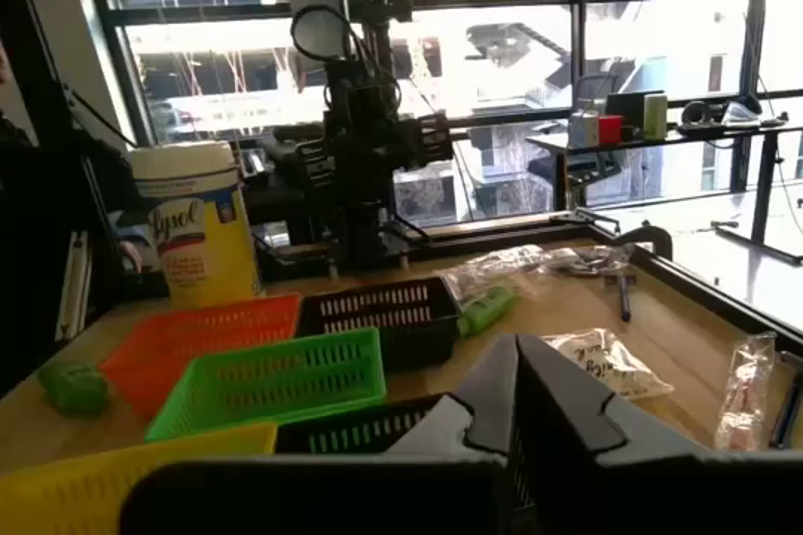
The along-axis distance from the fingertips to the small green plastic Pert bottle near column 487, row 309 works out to 38 cm.
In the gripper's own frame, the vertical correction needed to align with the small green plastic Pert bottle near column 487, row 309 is 17 cm down.
